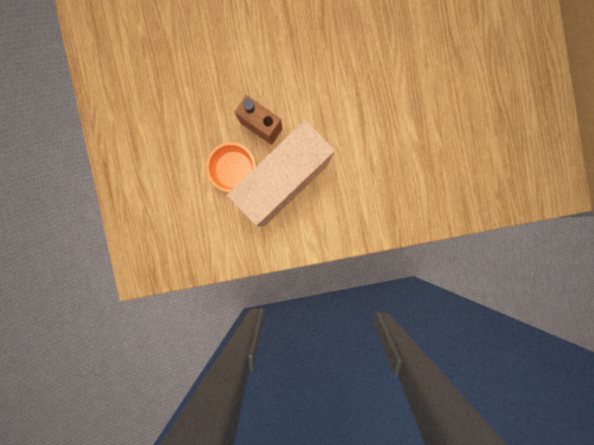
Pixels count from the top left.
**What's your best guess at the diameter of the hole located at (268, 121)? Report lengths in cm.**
1.8 cm

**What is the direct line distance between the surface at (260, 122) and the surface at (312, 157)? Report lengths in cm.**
12.4 cm

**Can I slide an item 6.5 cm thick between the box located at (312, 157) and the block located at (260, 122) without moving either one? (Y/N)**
N

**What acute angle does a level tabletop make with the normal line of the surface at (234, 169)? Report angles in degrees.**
90 deg

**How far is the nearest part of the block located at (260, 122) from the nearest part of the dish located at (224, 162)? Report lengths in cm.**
3.5 cm

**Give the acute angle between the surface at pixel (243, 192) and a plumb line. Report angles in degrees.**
90 deg

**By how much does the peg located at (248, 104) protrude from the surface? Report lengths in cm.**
1.5 cm

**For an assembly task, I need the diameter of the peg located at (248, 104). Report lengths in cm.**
1.8 cm

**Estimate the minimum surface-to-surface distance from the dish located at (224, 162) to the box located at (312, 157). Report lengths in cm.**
0.8 cm

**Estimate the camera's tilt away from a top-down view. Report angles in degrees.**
1 deg

